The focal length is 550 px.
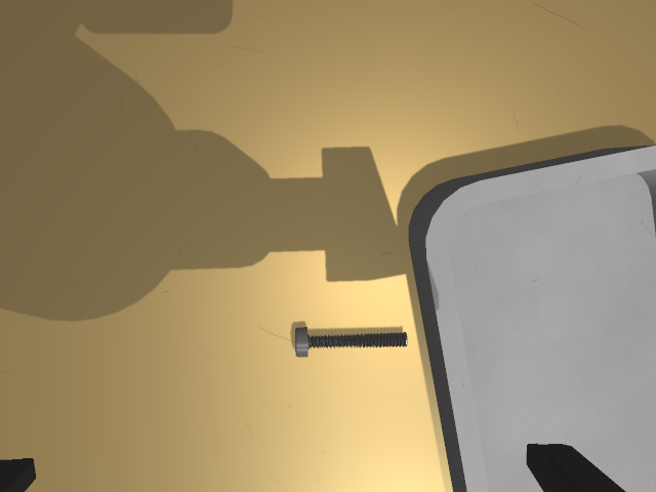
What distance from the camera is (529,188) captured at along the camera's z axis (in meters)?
0.177

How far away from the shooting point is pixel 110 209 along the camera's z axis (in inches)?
8.22

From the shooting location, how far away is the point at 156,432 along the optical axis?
0.727 feet

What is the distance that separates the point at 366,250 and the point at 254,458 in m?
0.097

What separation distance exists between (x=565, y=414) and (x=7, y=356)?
8.82 inches

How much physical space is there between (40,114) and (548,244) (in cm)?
19.9

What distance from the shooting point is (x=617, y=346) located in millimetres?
218

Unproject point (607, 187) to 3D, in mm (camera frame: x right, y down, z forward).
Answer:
(107, -23, 209)

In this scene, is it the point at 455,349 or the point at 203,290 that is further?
the point at 203,290

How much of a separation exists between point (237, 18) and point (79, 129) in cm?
7.2

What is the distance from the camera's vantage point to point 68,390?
21.8 cm

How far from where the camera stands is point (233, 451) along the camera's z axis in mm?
224

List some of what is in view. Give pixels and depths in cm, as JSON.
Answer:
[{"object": "bolt", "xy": [345, 340], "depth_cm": 21.0}, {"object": "tray", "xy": [542, 316], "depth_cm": 21.5}]

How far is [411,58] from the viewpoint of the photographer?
204 millimetres

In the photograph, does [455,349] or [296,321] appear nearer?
[455,349]

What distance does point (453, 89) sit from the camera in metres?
0.206

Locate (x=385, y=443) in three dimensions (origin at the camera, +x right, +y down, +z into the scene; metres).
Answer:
(0.024, 0.081, 0.225)
